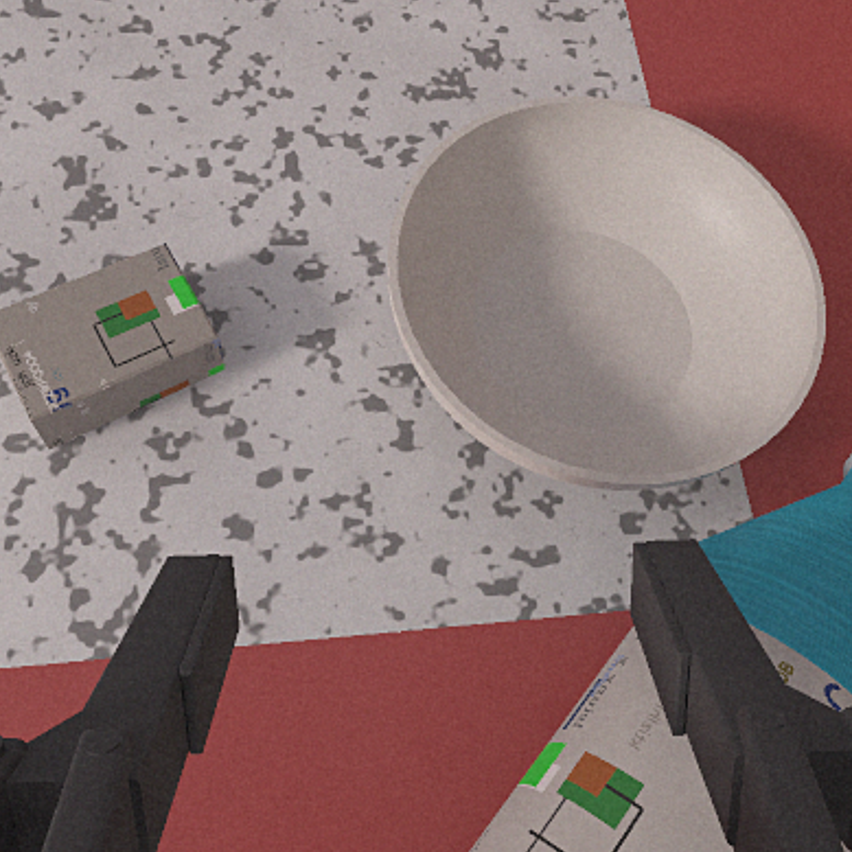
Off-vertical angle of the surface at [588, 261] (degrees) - 90 deg
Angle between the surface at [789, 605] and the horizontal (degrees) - 26 deg
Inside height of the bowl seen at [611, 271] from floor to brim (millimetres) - 31 mm
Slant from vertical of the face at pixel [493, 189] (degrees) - 48 deg
